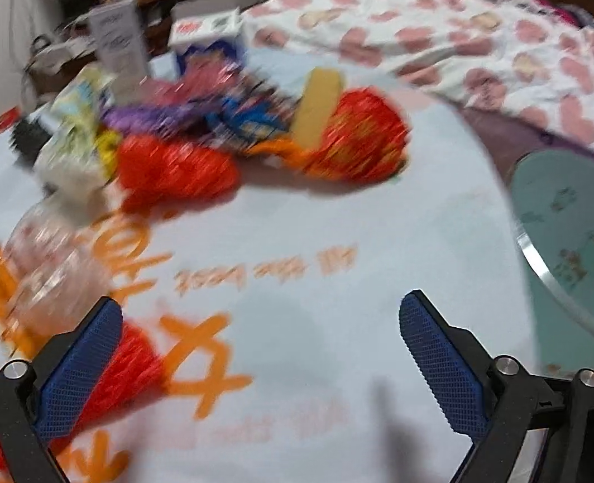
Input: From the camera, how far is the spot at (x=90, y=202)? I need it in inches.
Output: ~9.6 inches
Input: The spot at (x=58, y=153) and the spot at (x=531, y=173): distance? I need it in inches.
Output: ~17.1 inches
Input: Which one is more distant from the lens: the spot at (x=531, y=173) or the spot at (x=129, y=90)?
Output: the spot at (x=129, y=90)
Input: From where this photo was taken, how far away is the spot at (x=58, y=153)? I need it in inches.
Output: ~8.4 inches
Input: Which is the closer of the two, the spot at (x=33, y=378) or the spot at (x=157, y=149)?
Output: the spot at (x=33, y=378)
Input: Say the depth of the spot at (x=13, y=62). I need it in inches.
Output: ~49.6 inches
